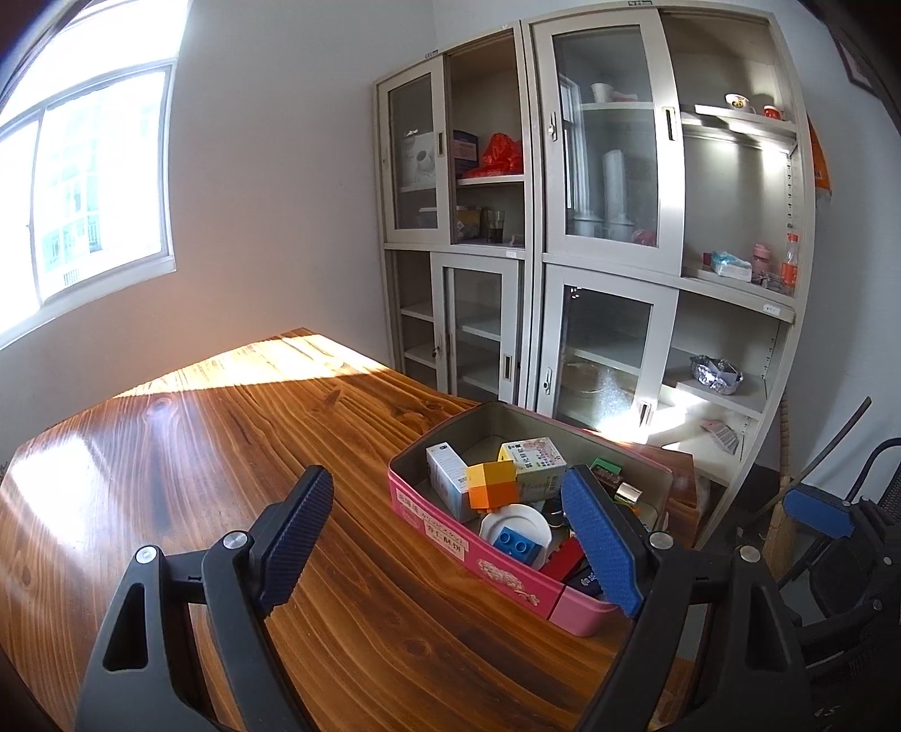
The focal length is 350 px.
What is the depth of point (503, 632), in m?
0.212
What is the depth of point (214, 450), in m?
0.417
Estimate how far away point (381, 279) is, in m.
1.644
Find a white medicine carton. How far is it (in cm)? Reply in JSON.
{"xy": [532, 467], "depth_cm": 28.8}
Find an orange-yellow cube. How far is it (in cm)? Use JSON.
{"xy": [493, 486], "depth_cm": 27.2}
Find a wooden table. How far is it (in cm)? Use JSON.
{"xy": [197, 450], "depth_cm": 41.2}
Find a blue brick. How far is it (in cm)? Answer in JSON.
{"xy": [516, 545], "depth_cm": 23.4}
